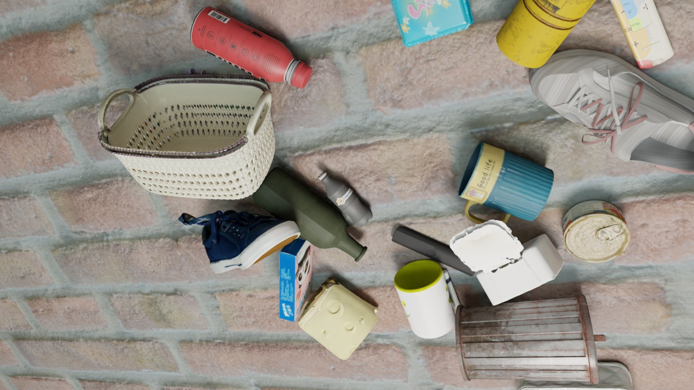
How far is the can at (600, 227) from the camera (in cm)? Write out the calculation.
Opposite edges: (562, 232), (630, 232)
Actual span across the line of sight ≈ 9.7 cm
Span in the image = 630 − 562 = 68 px
Focal length ≈ 500 px
Depth = focal length × actual span ÷ span in the image = 500 × 9.7 ÷ 68 = 71.3 cm
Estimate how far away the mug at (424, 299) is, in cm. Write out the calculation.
Opposite edges: (414, 261), (435, 338)
Actual span across the line of sight ≈ 13.6 cm
Span in the image = √((435 − 414)² + (338 − 261)²) = 80 px
Depth = focal length × actual span ÷ span in the image = 500 × 13.6 ÷ 80 = 85.0 cm
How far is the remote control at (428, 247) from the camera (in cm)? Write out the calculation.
Opposite edges: (392, 235), (474, 272)
Actual span across the line of sight ≈ 15.0 cm
Span in the image = √((474 − 392)² + (272 − 235)²) = 90 px
Depth = focal length × actual span ÷ span in the image = 500 × 15.0 ÷ 90 = 83.3 cm
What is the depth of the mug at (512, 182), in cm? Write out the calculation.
Opposite edges: (464, 173), (544, 206)
Actual span across the line of sight ≈ 12.4 cm
Span in the image = √((544 − 464)² + (206 − 173)²) = 87 px
Depth = focal length × actual span ÷ span in the image = 500 × 12.4 ÷ 87 = 71.3 cm
